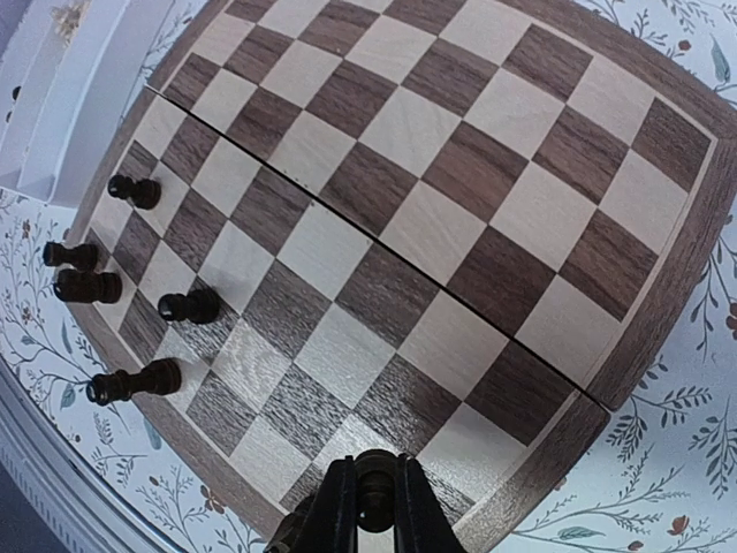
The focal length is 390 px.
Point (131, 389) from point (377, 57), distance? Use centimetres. Around 17.7 centimetres.
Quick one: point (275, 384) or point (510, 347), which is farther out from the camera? Point (275, 384).
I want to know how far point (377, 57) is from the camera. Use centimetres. Around 15.2 centimetres.
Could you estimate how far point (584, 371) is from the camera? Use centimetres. Around 12.3 centimetres.
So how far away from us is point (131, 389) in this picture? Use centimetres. Around 14.1 centimetres.
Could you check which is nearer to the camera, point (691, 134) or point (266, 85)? Point (691, 134).
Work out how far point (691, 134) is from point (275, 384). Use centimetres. Around 20.2 centimetres.
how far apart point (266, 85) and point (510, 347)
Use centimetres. Around 15.4 centimetres.
